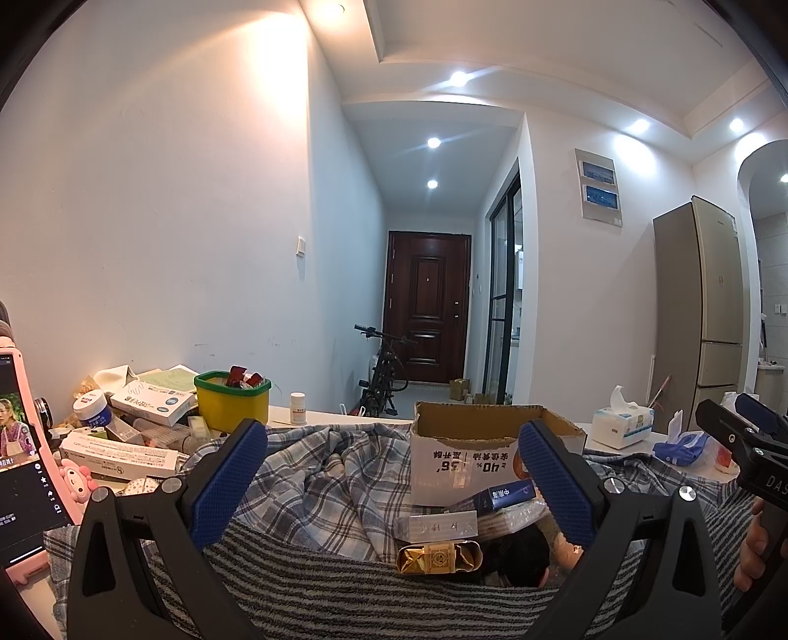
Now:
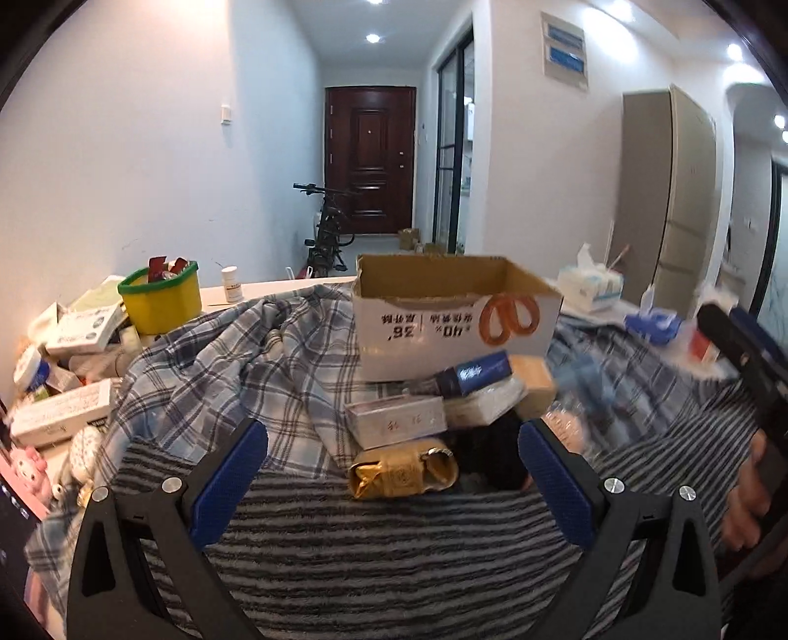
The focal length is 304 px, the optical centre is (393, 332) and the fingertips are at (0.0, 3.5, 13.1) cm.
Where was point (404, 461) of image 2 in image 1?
[443, 547]
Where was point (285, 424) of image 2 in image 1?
[340, 526]
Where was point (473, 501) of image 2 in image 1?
[494, 591]
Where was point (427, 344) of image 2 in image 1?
[468, 477]
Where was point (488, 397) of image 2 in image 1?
[514, 513]
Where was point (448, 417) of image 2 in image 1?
[480, 528]
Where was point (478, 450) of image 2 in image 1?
[503, 556]
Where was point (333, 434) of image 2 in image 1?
[381, 538]
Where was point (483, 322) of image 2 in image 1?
[517, 459]
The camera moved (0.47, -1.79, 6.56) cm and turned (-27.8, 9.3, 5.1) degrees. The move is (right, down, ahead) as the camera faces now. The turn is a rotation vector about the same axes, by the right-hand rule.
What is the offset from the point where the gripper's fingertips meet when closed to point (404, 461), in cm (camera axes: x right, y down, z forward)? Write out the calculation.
Same point in image 1: (443, 547)
Lens distortion: too large to triangulate
Estimated depth: about 14.3 cm
Right of the camera: about 0.6 cm
Down from the camera: about 6.5 cm
Offset = (right, down, depth) - fingertips = (0.6, 6.5, 14.3) - (0.0, 3.5, 13.1) = (0.6, 3.0, 1.2) cm
Would closing now pinch that exact spot? no
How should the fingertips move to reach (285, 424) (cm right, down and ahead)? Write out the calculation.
Same point in image 1: (340, 526)
Lens distortion: too large to triangulate
Estimated depth: about 24.9 cm
Right of the camera: about -9.6 cm
Down from the camera: about 8.1 cm
Offset = (right, down, depth) - fingertips = (-9.6, 8.1, 24.9) - (0.0, 3.5, 13.1) = (-9.6, 4.6, 11.8) cm
Would closing now pinch that exact spot? no
